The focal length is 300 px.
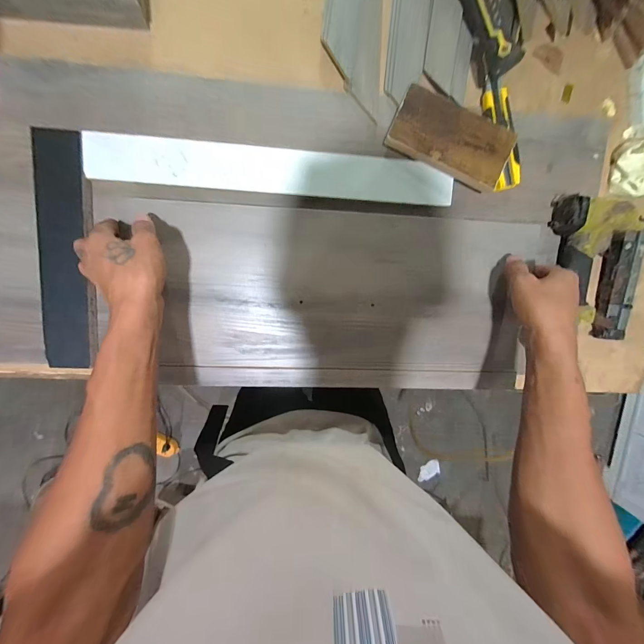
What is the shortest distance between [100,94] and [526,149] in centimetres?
55.8

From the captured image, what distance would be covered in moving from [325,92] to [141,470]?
0.469 m

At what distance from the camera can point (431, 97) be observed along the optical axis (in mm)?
369

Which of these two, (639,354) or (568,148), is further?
(639,354)

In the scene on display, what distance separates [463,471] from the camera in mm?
1389

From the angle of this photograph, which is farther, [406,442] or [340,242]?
[406,442]

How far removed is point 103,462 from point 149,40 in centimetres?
47.4

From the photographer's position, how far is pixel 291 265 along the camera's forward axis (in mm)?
378

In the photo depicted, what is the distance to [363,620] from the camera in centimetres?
17.0

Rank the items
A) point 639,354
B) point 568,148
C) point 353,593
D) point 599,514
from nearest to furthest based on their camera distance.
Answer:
point 353,593
point 599,514
point 568,148
point 639,354

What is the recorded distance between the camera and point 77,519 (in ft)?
0.721

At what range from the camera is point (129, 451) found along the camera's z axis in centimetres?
24.9

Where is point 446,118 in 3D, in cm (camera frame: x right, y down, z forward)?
(15.5, -25.2, 37.0)

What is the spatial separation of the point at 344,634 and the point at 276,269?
33.1 cm

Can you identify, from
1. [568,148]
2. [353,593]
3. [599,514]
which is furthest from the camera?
[568,148]

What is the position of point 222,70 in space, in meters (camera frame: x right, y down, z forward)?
(-0.125, -0.314, 0.374)

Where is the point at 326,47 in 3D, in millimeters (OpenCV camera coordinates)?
(6, -342, 372)

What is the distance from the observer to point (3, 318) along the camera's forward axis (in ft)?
1.330

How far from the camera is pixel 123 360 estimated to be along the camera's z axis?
0.259m

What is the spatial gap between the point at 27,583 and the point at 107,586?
4.8 cm

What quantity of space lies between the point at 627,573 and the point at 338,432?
12.51 inches

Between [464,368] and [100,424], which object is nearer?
[100,424]

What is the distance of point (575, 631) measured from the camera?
0.778ft
